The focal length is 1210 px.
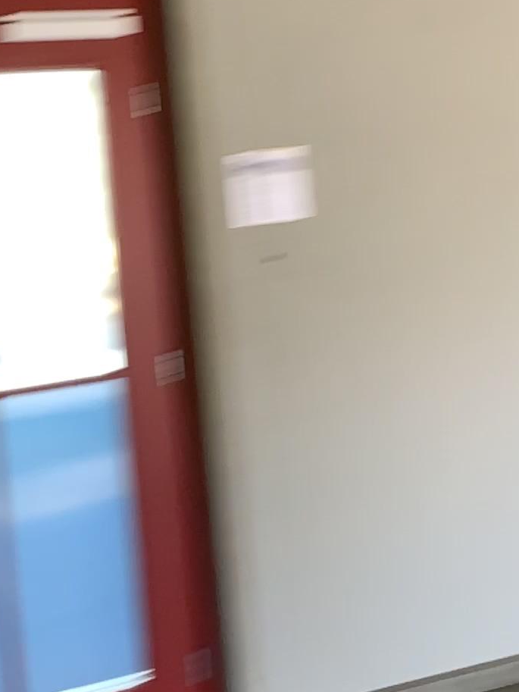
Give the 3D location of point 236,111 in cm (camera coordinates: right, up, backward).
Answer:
(-6, 67, -347)

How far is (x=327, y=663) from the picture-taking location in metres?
3.73

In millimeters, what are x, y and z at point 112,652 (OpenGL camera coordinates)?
(-420, -863, -3538)

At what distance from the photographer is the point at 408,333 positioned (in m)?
3.75

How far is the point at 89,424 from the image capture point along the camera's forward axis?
136 inches

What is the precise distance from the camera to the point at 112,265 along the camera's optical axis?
343 centimetres

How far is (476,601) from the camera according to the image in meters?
3.92

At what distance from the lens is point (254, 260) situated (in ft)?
11.6

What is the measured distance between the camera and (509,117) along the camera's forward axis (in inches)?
151

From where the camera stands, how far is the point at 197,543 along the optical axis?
3606 millimetres

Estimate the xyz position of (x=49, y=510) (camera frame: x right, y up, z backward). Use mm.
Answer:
(-585, -454, -3421)

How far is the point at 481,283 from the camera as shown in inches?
151
